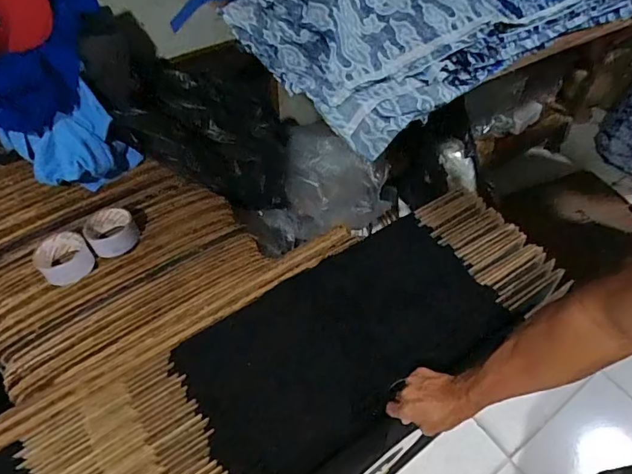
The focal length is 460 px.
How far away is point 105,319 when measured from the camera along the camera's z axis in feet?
2.557

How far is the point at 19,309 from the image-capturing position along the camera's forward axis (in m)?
0.809

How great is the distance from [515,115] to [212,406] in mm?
1483

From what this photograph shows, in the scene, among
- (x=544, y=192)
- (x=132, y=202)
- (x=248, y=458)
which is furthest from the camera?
(x=544, y=192)

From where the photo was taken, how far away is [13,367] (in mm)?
754

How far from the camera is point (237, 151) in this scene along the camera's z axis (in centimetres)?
108.4

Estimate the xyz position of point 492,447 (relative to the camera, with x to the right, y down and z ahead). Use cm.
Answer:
(45.8, 54.6, 120.2)

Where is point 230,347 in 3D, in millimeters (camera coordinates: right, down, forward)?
(-131, 171, 727)

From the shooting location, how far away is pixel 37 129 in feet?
2.974

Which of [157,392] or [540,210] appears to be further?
[540,210]

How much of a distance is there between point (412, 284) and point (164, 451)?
45.8 cm

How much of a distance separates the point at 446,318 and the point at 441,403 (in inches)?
7.42

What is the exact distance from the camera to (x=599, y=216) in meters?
1.717

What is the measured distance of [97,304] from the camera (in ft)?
2.621

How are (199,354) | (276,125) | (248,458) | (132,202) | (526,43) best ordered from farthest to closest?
(276,125) > (132,202) > (526,43) > (199,354) > (248,458)

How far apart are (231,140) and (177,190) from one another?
211 millimetres

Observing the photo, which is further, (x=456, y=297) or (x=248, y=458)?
(x=456, y=297)

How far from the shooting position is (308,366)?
2.379 ft

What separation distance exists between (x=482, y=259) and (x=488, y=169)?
3.535ft

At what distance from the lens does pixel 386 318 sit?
2.528 feet

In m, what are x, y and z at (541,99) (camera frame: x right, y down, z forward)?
(0.841, -0.512, 1.688)

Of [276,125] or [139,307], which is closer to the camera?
[139,307]

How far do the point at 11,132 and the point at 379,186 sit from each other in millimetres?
756
